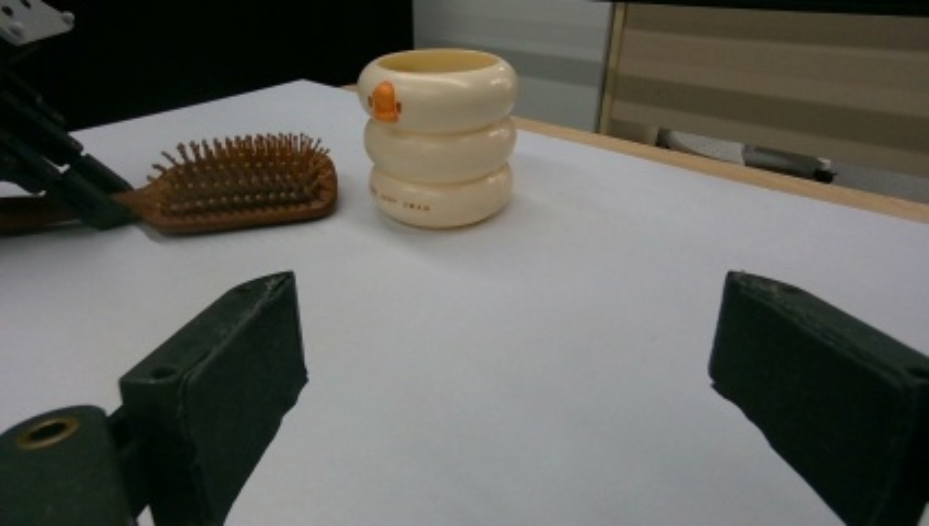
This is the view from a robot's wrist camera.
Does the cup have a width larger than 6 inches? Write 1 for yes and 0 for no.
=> 0
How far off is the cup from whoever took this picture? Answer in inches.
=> 11.2 inches
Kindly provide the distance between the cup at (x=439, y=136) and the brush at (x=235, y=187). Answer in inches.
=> 5.7 inches
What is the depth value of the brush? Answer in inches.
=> 12.5 inches
